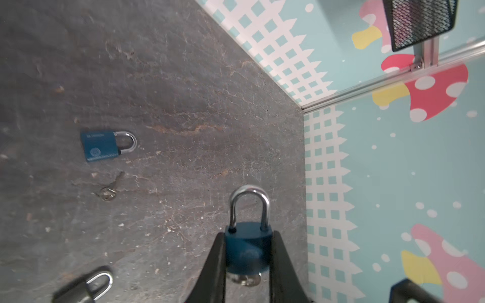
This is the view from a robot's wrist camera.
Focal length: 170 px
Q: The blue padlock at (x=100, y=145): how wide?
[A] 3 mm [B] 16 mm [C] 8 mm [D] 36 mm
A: D
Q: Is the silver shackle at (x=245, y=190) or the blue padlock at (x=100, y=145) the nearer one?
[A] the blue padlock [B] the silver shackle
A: B
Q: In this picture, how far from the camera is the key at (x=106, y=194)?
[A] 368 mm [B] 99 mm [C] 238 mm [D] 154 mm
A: C
